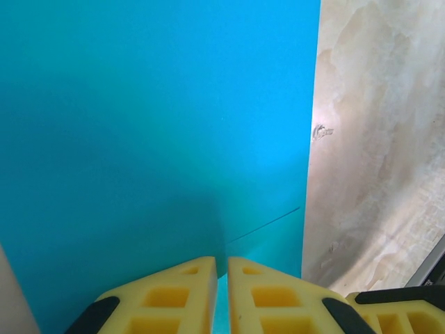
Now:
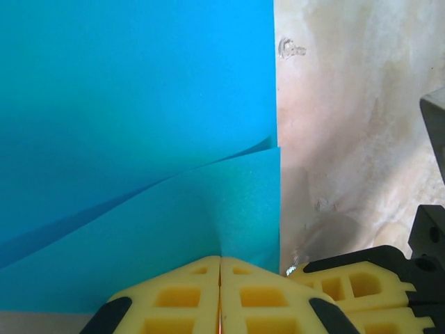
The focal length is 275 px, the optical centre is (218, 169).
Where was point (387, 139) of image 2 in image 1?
[392, 185]
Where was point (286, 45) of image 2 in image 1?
[319, 131]
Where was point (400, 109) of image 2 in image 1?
[405, 159]
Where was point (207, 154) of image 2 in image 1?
[255, 221]
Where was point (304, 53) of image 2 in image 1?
[331, 133]
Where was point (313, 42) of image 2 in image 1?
[339, 123]
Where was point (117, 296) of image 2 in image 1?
on the gripper
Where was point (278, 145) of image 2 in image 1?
[306, 206]
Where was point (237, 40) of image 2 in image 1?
[284, 134]
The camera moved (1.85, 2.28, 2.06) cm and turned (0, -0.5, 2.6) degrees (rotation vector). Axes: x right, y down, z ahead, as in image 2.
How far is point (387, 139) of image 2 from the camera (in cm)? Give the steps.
Same point in image 1: (392, 185)
Lens distortion: small
With the camera's turn undone = (392, 185) rotated by (0, 0.5, -2.6) degrees = (396, 177)
Disparity in y = 177 - 139 = 38 px
Pixels from centre = 177 - 169 = 8 px
Depth = (focal length · move down - pixels from centre · move ahead) / disparity = (275 · 2.28 - 8 · 2.06) / 38 = (627 - 16.48) / 38 = 610.52 / 38 = 16.1 cm
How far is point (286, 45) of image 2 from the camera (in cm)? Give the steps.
Same point in image 1: (319, 131)
Lens distortion: small
With the camera's turn undone = (319, 131) rotated by (0, 0.5, -2.6) degrees = (320, 126)
Disparity in y = 126 - 45 = 81 px
Pixels from centre = 126 - 169 = -43 px
Depth = (focal length · move down - pixels from centre · move ahead) / disparity = (275 · 2.28 - (-43) · 2.06) / 81 = (627 - (-88.58)) / 81 = 715.58 / 81 = 8.8 cm
